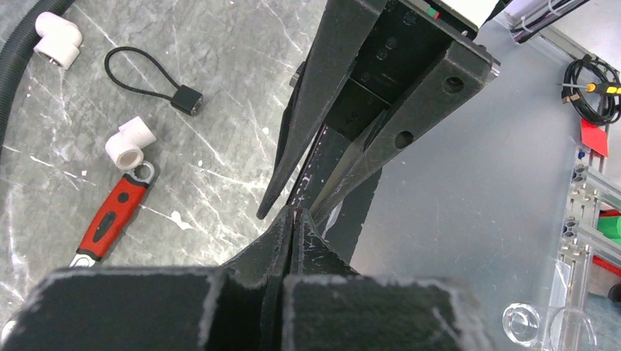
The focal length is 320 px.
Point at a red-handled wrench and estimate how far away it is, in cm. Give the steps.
Location: (115, 212)
Opposite edges: (99, 208), (124, 224)
Size in the image = sqrt((124 - 99)**2 + (224 - 208)**2) = 30 px
Physical size ~ 3.6 cm
Depth = focal length * physical size / size in the image = 320 * 3.6 / 30 = 38.4 cm
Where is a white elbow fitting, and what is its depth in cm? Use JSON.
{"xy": [57, 47], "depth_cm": 38.8}
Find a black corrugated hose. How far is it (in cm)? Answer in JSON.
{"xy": [16, 53], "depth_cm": 38.6}
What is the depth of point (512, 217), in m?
0.575
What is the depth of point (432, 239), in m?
0.518
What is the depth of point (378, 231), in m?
0.493
